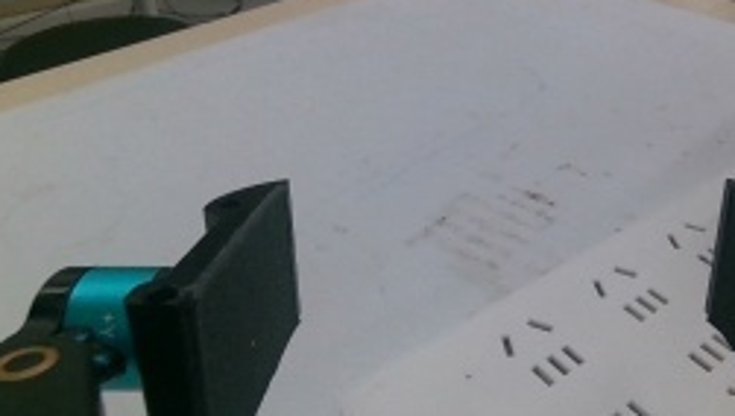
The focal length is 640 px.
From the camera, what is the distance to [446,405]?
0.569ft

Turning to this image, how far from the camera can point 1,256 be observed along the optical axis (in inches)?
11.06

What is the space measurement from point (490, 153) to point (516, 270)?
0.09 m

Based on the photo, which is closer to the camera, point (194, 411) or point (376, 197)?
point (194, 411)

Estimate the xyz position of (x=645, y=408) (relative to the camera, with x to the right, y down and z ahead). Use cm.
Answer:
(7.8, 5.6, 16.8)

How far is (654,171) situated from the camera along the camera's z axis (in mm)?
313

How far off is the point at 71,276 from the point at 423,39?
0.40 meters

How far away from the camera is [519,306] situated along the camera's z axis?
0.20 meters

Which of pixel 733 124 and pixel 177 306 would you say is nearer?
pixel 177 306

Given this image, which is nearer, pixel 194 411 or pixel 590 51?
pixel 194 411

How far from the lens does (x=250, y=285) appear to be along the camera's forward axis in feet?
0.29

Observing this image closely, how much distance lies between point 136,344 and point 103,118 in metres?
0.33

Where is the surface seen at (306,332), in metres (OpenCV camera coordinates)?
(-0.022, 0.046, 0.238)

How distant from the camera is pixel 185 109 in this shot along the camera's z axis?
1.242 feet

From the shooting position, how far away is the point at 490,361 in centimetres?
18.5

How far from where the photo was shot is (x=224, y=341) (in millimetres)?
80

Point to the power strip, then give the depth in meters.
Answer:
[590, 405], 0.171 meters

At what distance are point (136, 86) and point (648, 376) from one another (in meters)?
0.34
